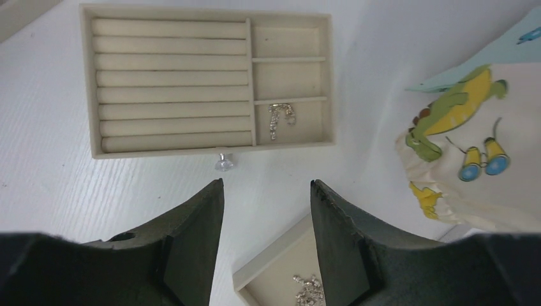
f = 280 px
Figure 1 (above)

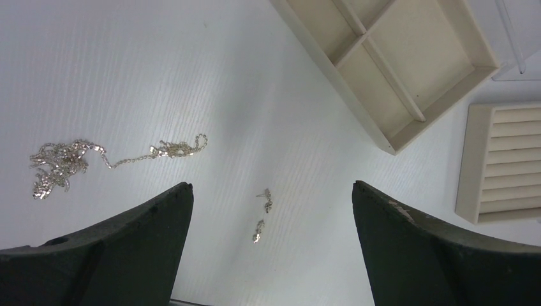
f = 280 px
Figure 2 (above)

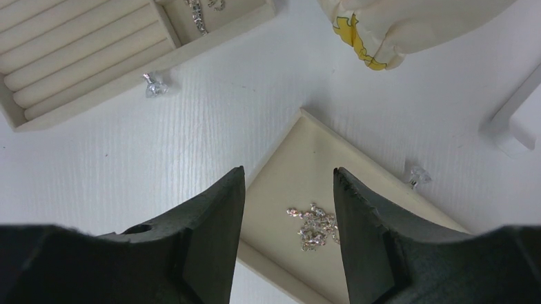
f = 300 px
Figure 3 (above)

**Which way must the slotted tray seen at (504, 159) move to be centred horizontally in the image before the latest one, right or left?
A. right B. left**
B

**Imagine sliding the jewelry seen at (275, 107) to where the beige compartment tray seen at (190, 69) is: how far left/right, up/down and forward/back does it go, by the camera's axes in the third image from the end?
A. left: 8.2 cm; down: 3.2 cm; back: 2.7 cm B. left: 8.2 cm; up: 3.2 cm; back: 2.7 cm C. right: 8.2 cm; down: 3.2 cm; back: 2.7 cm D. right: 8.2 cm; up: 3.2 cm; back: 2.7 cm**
B

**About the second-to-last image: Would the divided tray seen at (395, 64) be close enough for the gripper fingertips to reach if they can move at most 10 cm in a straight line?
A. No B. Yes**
A

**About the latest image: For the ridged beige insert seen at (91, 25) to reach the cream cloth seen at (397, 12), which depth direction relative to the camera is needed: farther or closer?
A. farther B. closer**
B

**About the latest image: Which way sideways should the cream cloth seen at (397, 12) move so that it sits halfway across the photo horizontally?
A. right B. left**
B

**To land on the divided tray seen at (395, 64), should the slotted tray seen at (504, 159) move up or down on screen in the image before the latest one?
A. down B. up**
B

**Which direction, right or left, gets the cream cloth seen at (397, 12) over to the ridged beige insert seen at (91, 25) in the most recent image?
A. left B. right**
A

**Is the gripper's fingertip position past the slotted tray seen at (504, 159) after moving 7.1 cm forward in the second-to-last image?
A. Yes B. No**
B

